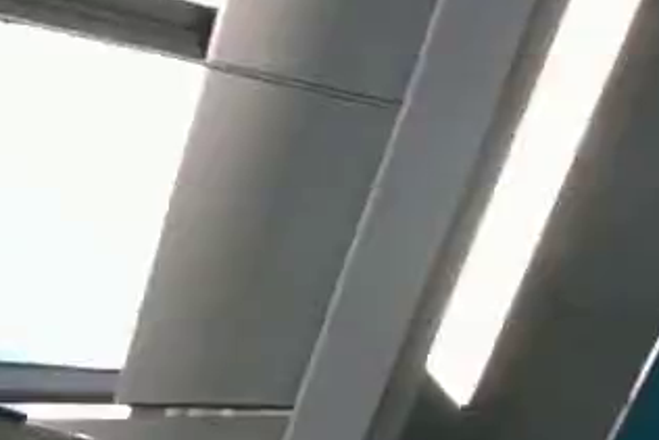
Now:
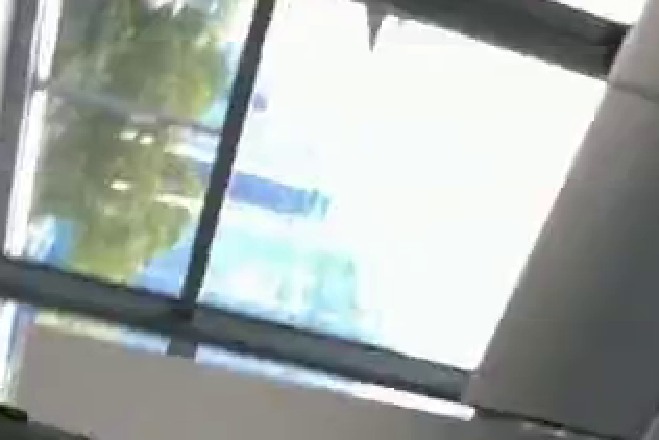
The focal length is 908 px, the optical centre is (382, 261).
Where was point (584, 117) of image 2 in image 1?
[188, 103]
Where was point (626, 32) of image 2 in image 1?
[215, 14]
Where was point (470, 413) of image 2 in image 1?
[127, 412]
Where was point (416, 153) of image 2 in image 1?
[20, 156]
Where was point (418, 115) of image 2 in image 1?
[16, 116]
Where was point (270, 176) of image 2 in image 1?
out of view
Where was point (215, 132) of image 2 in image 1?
out of view
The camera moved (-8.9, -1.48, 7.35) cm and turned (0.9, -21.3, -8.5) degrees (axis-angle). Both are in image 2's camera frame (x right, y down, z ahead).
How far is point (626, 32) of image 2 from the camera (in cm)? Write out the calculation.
Match in image 1: (215, 14)
Lens distortion: small
Without the rotation = (215, 14) rotated by (-0.9, 21.3, 8.5) degrees = (593, 31)
Shift in x = 593 − 626 = -33 px
Pixels from centre = 593 − 382 = 211 px
Depth = (focal length × move right − pixels from centre × move ahead) ÷ shift = (908 × (-8.9) − 211 × 7.35) ÷ (-33) = (-8081.2 − 1550.85) ÷ (-33) = -9632.05 ÷ (-33) = 291.9 cm
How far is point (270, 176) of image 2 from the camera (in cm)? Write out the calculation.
Match in image 1: out of view, so can't triangulate
Estimated depth ≈ 316.9 cm
